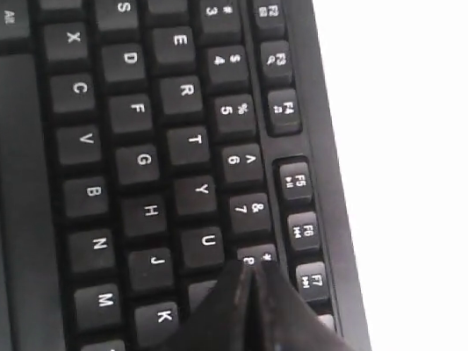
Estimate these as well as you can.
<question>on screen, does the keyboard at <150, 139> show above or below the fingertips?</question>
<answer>above</answer>
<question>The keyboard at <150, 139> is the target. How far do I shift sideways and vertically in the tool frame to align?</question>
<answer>left by 3.6 cm / up by 3.6 cm</answer>
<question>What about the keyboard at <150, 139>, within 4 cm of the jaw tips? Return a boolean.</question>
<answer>false</answer>
